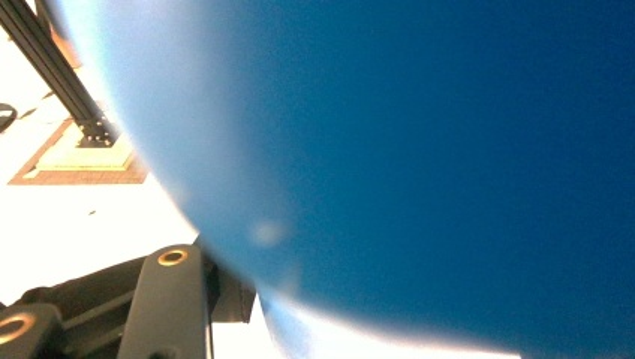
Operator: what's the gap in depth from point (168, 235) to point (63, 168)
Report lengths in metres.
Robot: 0.26
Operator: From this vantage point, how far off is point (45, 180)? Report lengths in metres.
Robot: 1.30
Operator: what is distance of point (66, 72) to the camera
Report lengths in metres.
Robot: 1.24
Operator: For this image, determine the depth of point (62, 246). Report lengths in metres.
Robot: 1.07
